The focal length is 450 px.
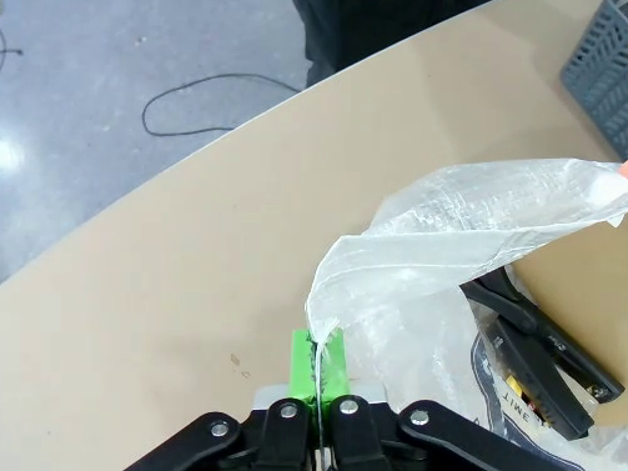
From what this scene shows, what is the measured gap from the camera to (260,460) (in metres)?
0.088

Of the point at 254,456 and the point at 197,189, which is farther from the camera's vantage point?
the point at 197,189

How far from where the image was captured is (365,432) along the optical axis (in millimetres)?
96

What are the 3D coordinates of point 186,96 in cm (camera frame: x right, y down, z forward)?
(-42.8, -46.2, 142.1)

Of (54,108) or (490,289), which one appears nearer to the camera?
(490,289)

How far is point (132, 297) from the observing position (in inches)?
13.96

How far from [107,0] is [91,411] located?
1.787 m

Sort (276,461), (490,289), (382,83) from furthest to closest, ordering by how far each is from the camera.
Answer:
(382,83), (490,289), (276,461)

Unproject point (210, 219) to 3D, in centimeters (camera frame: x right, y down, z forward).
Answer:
(-8.7, -1.4, 37.0)

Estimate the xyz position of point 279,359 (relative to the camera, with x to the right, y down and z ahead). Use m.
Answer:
(-0.028, 0.095, 0.339)

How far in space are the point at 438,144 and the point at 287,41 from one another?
1246mm

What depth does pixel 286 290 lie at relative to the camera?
1.158ft

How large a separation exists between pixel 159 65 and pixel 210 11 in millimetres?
283

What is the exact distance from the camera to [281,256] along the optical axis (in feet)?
1.181

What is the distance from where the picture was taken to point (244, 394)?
1.091ft

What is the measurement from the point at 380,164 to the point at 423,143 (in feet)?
0.148

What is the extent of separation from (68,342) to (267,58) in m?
1.299

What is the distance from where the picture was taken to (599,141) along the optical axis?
0.379 meters

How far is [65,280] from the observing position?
0.360m

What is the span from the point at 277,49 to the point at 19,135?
1020 millimetres

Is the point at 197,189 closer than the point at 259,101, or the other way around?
the point at 197,189

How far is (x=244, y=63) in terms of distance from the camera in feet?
4.737

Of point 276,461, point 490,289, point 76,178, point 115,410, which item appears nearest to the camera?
point 276,461
